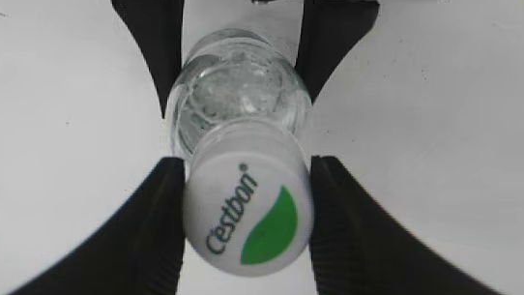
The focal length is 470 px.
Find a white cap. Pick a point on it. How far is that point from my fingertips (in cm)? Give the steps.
Where the fingertips would meet: pixel (249, 193), depth ≈ 12.1 cm
White cap: pixel (247, 206), depth ≈ 10.3 cm
Ahead = object depth - fingertip depth = 10.3 - 12.1 = -1.8 cm
Right of the fingertips ≈ 0.0 cm
Down from the fingertips ≈ -0.1 cm
Total distance = √(ahead² + right² + down²) = √((-1.8)² + 0.0² + (-0.1)²) = 1.8 cm
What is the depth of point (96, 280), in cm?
7.0
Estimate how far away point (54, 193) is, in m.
0.289
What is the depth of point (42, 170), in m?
0.285
